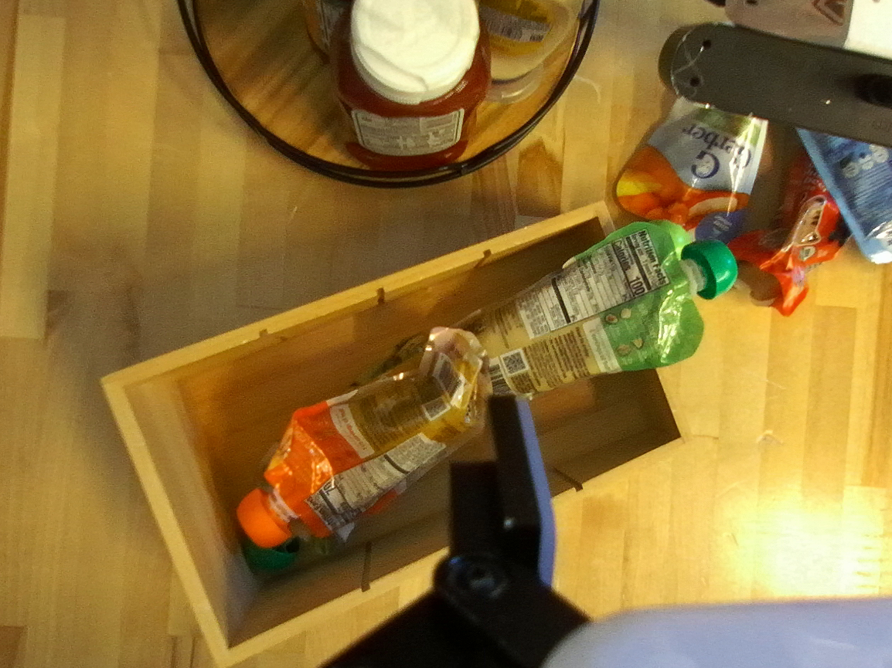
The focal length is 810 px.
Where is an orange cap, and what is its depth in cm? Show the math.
Pixel: (265, 529)
Endpoints: (244, 496), (277, 545)
Apparent size = √((277 - 244)² + (545 - 496)²) = 59 px
True size ≈ 3.1 cm
Depth = focal length × true size / apparent size = 810 × 3.1 / 59 = 42.6 cm
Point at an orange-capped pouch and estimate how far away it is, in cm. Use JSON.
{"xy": [775, 251], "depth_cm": 48.6}
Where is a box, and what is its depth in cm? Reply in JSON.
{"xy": [203, 401], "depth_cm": 48.5}
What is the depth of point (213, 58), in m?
0.48
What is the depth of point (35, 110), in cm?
49.0
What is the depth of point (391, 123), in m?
0.37
